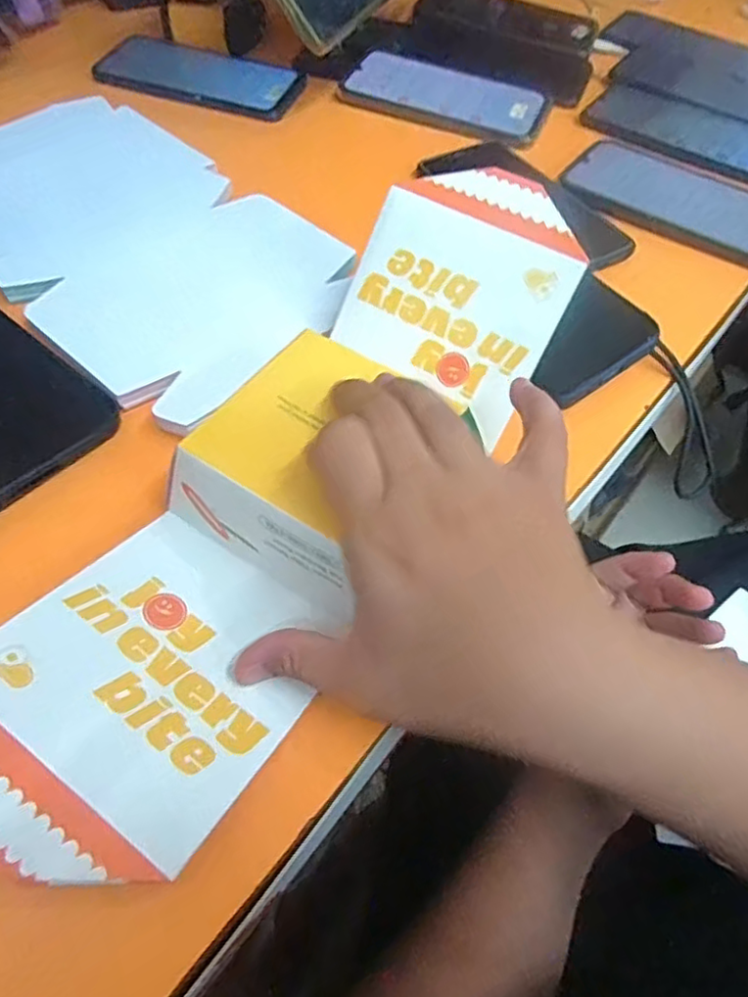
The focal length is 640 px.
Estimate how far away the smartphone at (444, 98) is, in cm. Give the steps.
Opposite edges: (350, 74), (542, 124)
Actual size across the view: about 16.7 cm
Size in pixels = sqrt((542 - 350)^2 + (124 - 74)^2) = 198 px
Depth = focal length * actual size / size in pixels = 640 * 16.7 / 198 = 54.0 cm
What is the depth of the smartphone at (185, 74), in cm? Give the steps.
Opposite edges: (105, 55), (296, 100)
Actual size across the view: about 16.6 cm
Size in pixels = sqrt((296 - 105)^2 + (100 - 55)^2) = 196 px
Depth = focal length * actual size / size in pixels = 640 * 16.6 / 196 = 54.2 cm
